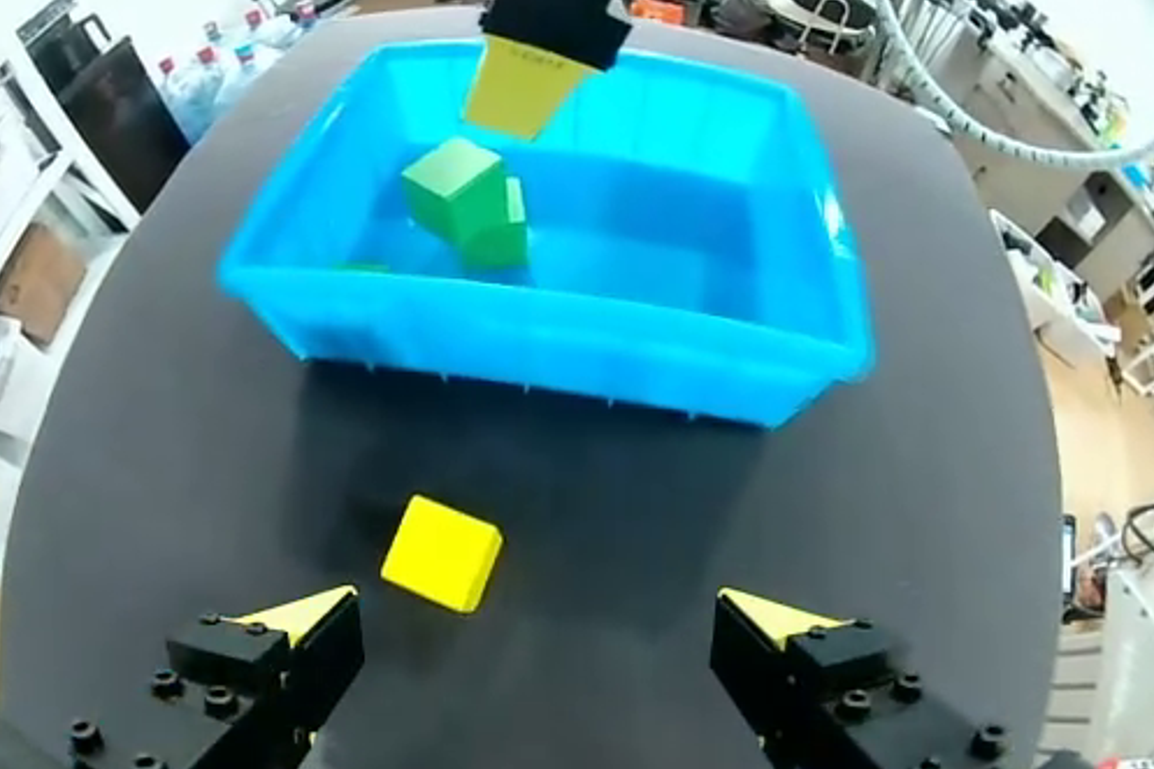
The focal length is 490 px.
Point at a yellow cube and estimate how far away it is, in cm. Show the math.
Pixel: (444, 549)
Opposite edges: (395, 535), (489, 574)
Apparent span = √((489 − 395)² + (574 − 535)²) = 102 px
Actual span ≈ 3.4 cm
Depth = focal length × actual span ÷ apparent span = 490 × 3.4 ÷ 102 = 16.3 cm
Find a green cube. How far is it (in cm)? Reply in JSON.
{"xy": [458, 182], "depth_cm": 16.3}
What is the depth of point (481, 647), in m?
0.17
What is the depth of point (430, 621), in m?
0.17
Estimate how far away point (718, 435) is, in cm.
19.7
